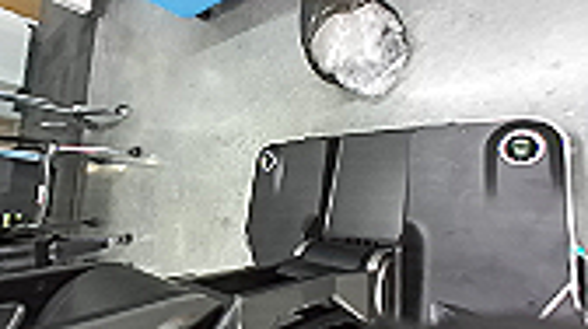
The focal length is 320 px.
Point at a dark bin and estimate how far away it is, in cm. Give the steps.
Location: (309, 43)
Endpoints: (306, 49), (411, 49)
Apparent size = 411 - 306 = 105 px
True size: about 30.1 cm
Depth = focal length * true size / apparent size = 320 * 30.1 / 105 = 91.7 cm
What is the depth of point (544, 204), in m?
0.46
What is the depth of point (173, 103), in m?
1.68
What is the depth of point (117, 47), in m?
2.25
